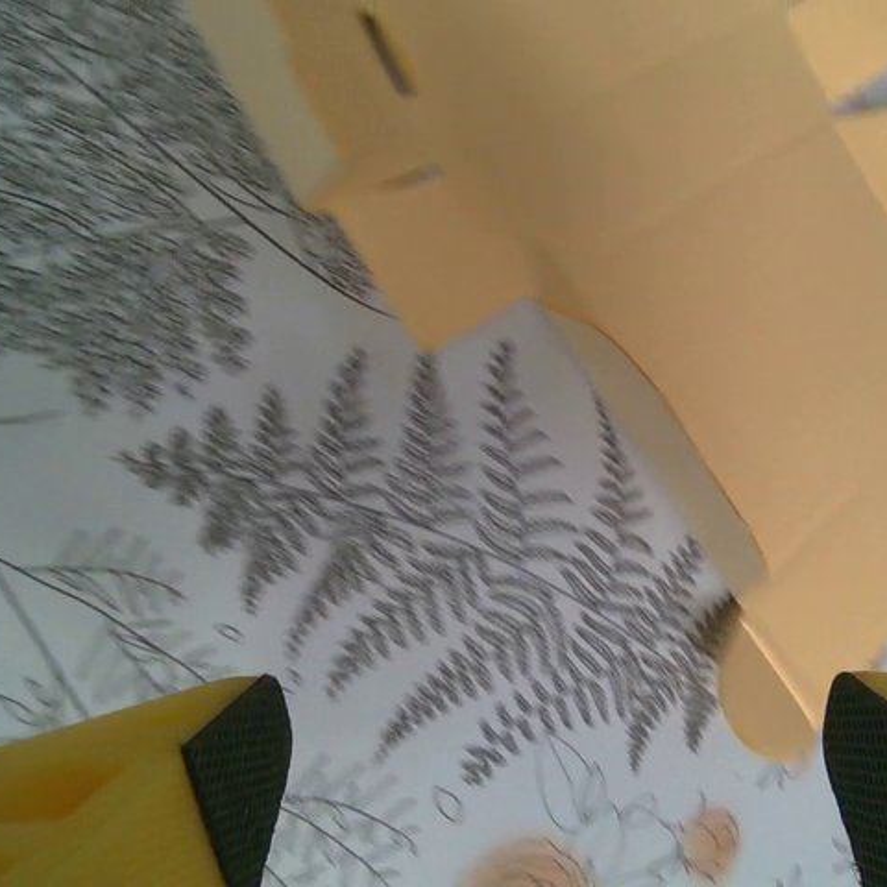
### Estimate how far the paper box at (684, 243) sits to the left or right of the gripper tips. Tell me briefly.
Close to 3.9 centimetres right.

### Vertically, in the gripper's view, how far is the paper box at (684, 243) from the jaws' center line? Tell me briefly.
3.3 centimetres up.

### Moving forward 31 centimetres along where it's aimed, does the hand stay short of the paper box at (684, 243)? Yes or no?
No

